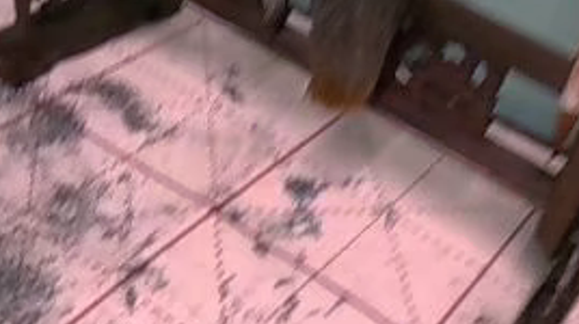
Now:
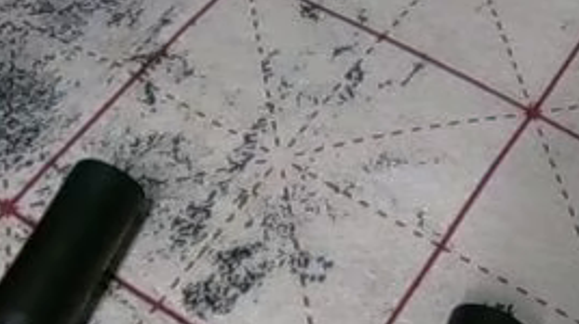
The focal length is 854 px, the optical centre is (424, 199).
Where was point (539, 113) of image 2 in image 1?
out of view
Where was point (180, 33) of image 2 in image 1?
[160, 252]
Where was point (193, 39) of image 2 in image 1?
[169, 259]
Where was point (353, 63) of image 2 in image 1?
[290, 293]
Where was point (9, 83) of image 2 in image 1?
[17, 275]
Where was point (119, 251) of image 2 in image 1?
out of view
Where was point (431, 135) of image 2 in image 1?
out of view
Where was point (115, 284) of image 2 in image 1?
out of view
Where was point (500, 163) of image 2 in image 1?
out of view
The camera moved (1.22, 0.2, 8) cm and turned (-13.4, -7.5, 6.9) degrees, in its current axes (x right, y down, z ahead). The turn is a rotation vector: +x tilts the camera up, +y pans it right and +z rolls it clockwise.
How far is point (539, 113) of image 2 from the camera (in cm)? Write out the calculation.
Same point in image 1: out of view, so can't triangulate
Depth: about 23.7 cm
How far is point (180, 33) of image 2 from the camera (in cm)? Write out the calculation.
Same point in image 1: (160, 252)
Lens distortion: small
With the camera's turn undone = (160, 252) rotated by (13.4, 7.5, -6.9) degrees = (273, 77)
Disparity in x = 273 - 180 = 93 px
Pixels from centre = 273 - 424 = -151 px
Depth = (focal length * move right - pixels from centre * move ahead) / disparity = (854 * 1.22 - (-151) * 8) / 93 = (1041.88 - (-1208)) / 93 = 2249.88 / 93 = 24.2 cm
